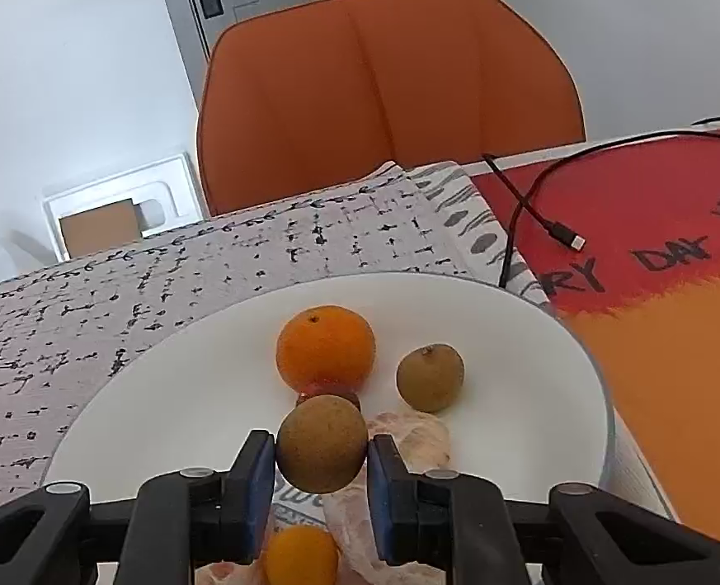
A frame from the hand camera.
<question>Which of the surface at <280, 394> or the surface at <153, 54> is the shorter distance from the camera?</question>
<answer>surface at <280, 394></answer>
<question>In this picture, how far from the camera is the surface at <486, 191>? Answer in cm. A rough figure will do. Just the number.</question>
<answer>43</answer>
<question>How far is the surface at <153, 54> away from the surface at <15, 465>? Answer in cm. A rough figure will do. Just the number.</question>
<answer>151</answer>
